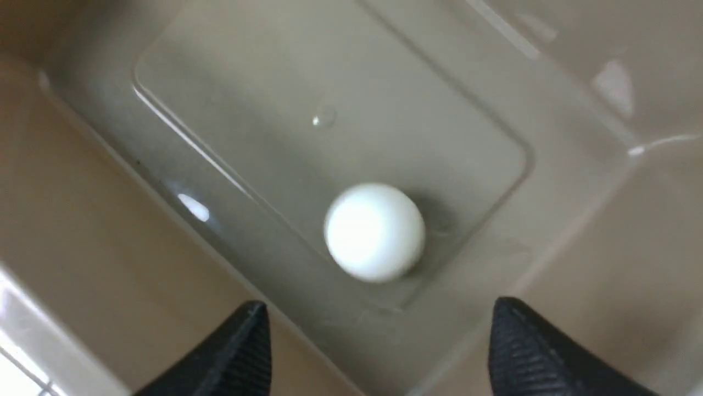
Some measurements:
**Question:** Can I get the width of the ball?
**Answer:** approximately 41 millimeters

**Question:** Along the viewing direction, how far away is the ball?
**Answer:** approximately 201 millimeters

